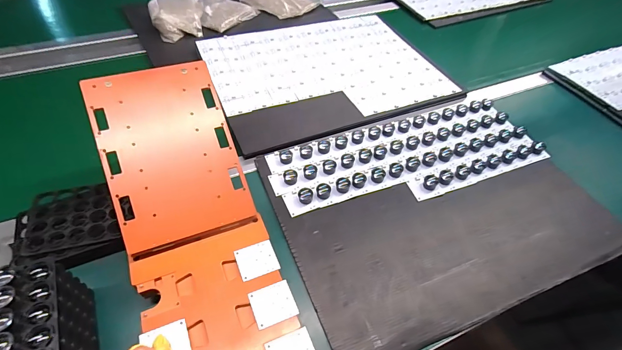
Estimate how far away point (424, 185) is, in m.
0.542
